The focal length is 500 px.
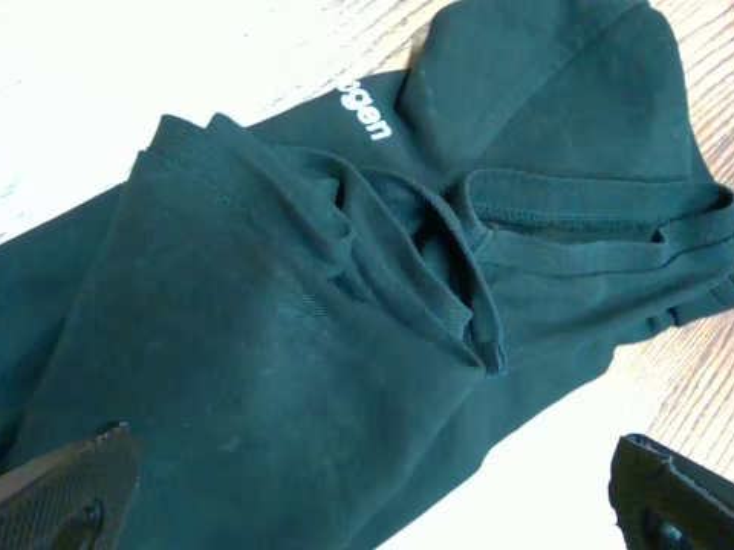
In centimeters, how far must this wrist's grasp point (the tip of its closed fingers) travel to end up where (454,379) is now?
8.4

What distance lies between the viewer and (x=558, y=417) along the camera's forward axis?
0.254m

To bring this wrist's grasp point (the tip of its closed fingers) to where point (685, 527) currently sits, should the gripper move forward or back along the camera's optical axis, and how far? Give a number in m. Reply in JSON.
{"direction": "back", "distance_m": 0.022}

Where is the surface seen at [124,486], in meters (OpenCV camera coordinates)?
(-0.045, 0.040, 0.093)

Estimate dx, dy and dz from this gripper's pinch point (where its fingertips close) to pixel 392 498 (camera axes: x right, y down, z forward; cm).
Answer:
(1.0, 6.2, 11.7)

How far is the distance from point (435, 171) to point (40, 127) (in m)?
0.150

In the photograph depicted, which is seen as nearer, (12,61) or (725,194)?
(12,61)

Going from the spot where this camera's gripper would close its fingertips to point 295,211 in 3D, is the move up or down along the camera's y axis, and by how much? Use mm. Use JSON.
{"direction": "up", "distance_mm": 56}

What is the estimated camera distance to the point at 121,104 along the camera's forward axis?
0.630 ft

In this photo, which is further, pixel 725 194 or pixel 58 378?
pixel 725 194

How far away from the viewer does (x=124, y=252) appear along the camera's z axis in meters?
0.166

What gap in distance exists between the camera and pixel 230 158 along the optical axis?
0.573 ft

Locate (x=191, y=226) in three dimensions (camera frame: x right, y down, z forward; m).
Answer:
(-0.060, -0.017, 0.172)

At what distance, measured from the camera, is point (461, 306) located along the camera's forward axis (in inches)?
6.59

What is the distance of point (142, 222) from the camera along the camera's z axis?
168 mm

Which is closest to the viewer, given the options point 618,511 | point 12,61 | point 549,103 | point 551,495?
point 618,511

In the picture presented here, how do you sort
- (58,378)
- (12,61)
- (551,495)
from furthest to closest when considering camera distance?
(551,495) > (12,61) > (58,378)

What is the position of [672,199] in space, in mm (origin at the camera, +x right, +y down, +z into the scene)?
(134, -33, 214)

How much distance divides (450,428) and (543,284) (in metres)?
0.076

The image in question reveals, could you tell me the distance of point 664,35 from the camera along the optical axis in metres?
0.202

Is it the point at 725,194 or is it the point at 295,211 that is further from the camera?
the point at 725,194

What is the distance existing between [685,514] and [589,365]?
187mm

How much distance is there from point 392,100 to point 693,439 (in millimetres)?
261

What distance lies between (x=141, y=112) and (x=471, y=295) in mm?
145

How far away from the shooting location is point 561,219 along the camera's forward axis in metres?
0.204

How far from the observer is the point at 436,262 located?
187 mm

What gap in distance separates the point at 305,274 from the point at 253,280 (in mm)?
18
